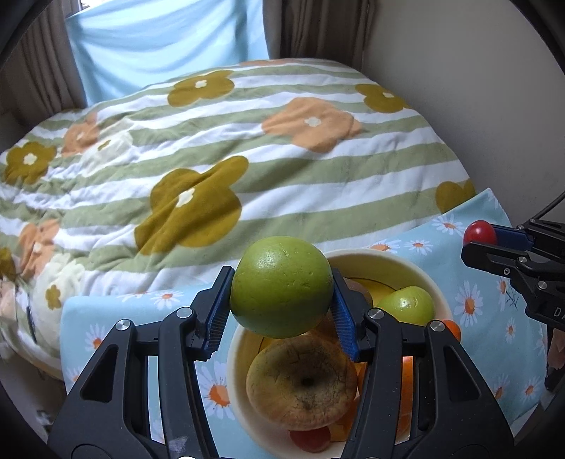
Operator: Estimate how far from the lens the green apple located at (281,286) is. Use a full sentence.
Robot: The z-distance from the camera to the green apple located at (281,286) is 3.2 inches.
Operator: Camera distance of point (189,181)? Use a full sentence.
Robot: The distance between the lens and point (189,181) is 18.5 inches.
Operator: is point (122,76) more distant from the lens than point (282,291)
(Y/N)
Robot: Y
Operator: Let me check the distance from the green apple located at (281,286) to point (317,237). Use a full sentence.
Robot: A string stretched from the green apple located at (281,286) to point (317,237) would measure 13.3 inches.
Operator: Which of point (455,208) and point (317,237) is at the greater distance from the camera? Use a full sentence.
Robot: Depth comparison of point (455,208) and point (317,237): the farther is point (317,237).
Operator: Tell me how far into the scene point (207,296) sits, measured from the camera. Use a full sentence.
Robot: By my estimate, point (207,296) is 3.4 inches from the camera.
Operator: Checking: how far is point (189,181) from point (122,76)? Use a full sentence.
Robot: In the real scene, point (189,181) and point (122,76) are separated by 40.7 inches, point to point.
